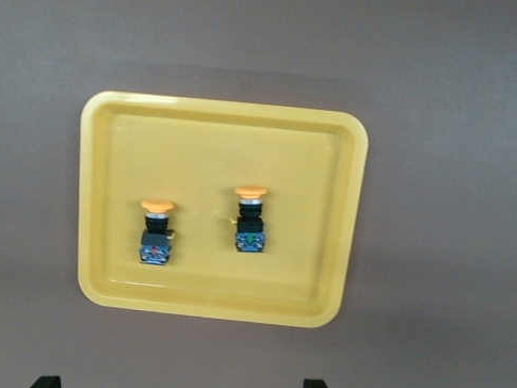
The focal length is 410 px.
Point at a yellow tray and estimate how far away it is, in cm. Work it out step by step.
Position in the image: (186, 151)
Edges: (80, 196), (354, 222)
Size in pixels = sqrt((354 - 80)^2 + (222 - 196)^2) = 275 px
Physical size: about 33.3 cm
Distance from the camera = focal length * physical size / size in pixels = 410 * 33.3 / 275 = 49.6 cm
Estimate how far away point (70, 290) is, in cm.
56.0
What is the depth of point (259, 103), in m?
0.49
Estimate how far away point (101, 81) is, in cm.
49.6
